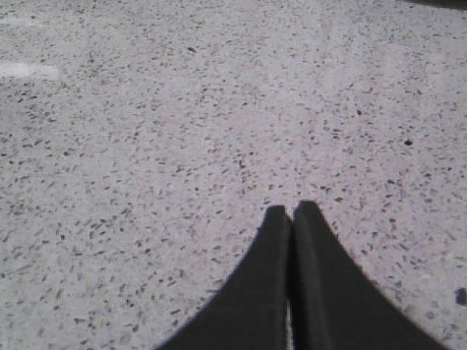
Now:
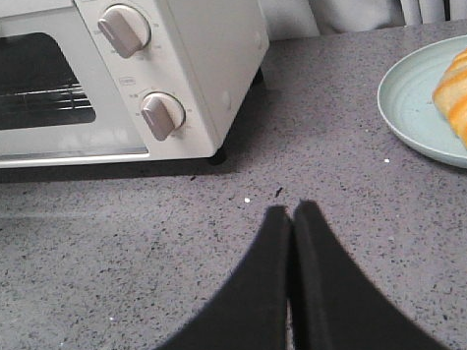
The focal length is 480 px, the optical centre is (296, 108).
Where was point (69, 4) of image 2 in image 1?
out of view
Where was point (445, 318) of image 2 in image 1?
[359, 113]
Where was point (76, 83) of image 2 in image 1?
out of view
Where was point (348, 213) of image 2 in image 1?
[258, 19]
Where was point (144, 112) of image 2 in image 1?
out of view
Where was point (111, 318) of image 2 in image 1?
out of view
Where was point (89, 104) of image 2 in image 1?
out of view
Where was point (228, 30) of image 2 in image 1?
out of view
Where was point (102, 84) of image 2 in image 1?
out of view
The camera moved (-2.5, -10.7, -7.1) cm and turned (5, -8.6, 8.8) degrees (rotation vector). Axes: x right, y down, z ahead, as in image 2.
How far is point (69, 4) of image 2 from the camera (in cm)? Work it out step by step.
Match in image 1: out of view, so can't triangulate
Depth ≈ 35.6 cm
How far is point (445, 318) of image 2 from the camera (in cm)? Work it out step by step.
Match in image 1: (359, 113)
Lens distortion: small
With the camera's turn undone = (359, 113) rotated by (-5, 8.6, -8.8) degrees = (438, 140)
Disparity in y = 140 - 318 = -178 px
Pixels from centre = 140 - 108 = 32 px
Depth = (focal length * move down - pixels from centre * move ahead) / disparity = (480 * (-10.7) - 32 * (-7.1)) / (-178) = (-5136 - (-227.2)) / (-178) = -4908.8 / (-178) = 27.6 cm
